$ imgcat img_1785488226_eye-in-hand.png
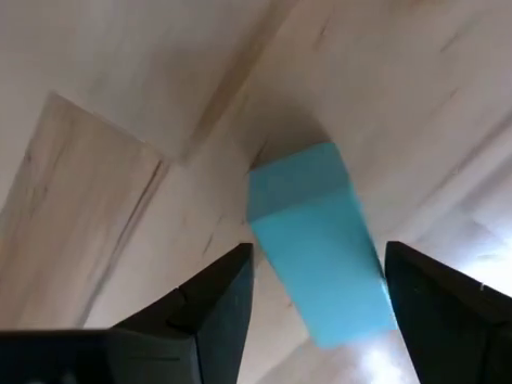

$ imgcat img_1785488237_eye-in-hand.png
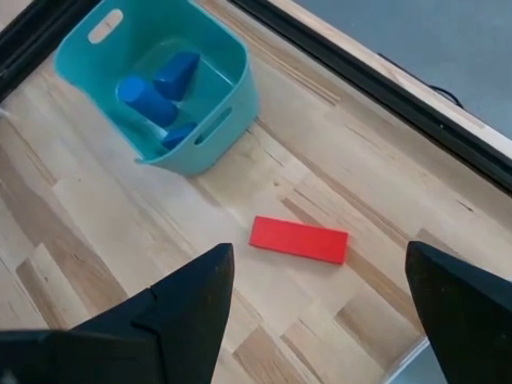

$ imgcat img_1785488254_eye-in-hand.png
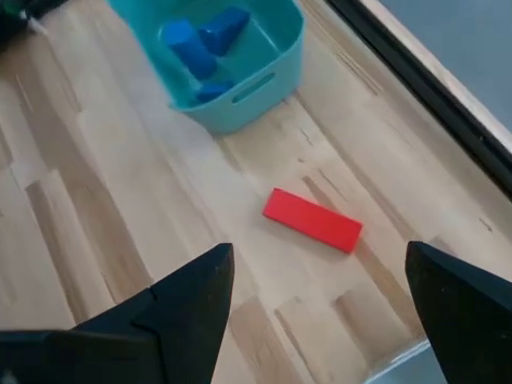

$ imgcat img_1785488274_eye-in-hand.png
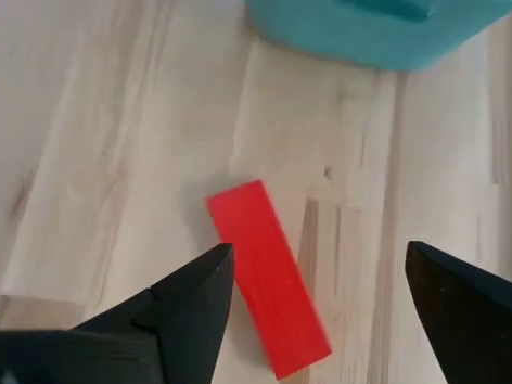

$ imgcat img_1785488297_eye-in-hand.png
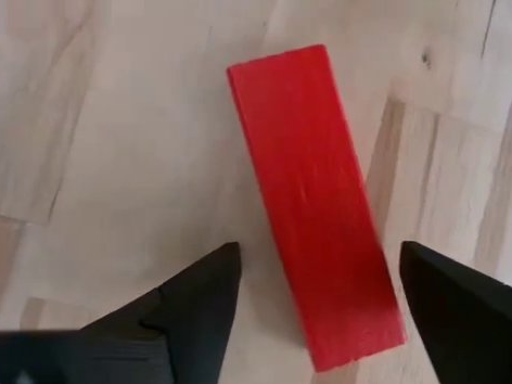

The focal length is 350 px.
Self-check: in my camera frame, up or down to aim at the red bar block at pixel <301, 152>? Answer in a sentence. To be aimed dead at the red bar block at pixel <301, 152>, I should move in my camera view up.
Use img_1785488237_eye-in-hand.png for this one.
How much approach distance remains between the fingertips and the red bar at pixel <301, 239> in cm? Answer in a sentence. For the fingertips to be even with the red bar at pixel <301, 239>, the arm must advance 19.5 centimetres.
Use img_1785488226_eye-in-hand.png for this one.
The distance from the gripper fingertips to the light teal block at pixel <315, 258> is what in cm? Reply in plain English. Straight-line range from the fingertips to the light teal block at pixel <315, 258>: 0.7 centimetres.
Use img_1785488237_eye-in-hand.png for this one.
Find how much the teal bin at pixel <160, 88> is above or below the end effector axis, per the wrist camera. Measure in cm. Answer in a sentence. The up/down move of the end effector in its own frame that lines it up with the teal bin at pixel <160, 88> is 3.0 centimetres up.
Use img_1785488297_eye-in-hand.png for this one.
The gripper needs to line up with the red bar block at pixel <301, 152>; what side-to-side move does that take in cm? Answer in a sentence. The left/right gap between the gripper fingers and the red bar block at pixel <301, 152> measures 0.8 centimetres left.
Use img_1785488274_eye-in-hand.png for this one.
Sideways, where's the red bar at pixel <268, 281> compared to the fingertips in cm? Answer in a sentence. To line the gripper up with the red bar at pixel <268, 281>, it needs to move 2.1 centimetres left.
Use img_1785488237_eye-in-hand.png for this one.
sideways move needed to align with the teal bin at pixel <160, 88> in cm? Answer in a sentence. Measured left/right from the fingertips, the teal bin at pixel <160, 88> sits 16.3 centimetres left.
